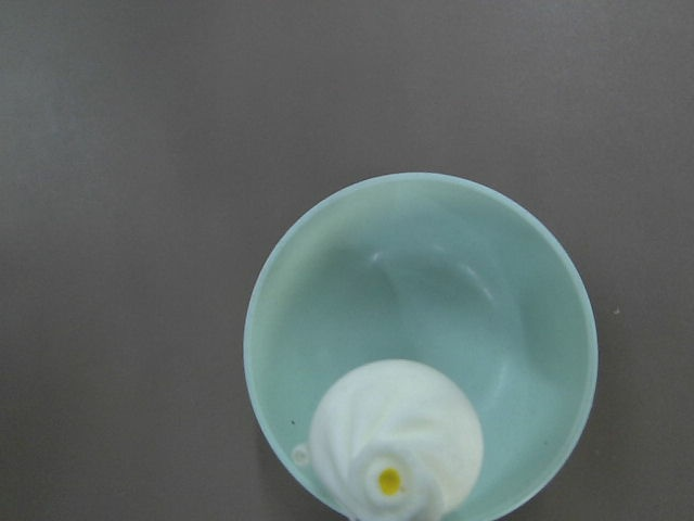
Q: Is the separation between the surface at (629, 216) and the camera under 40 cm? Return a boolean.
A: true
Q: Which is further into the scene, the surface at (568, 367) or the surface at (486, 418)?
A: surface at (486, 418)
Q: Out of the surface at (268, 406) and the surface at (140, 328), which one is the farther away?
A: surface at (140, 328)
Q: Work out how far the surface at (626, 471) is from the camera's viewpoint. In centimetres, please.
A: 21.3
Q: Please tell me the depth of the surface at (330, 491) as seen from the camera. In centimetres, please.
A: 19.0
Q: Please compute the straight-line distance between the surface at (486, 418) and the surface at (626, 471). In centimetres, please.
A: 6.2
